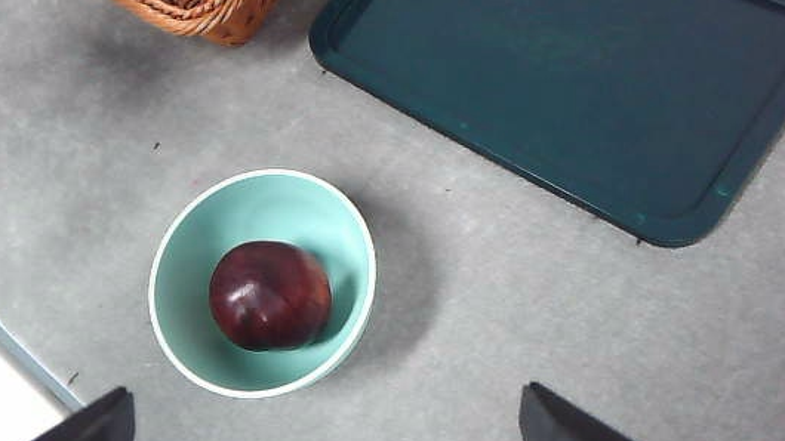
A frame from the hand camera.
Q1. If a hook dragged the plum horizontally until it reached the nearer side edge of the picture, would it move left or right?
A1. left

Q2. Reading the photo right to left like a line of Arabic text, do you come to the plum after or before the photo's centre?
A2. after

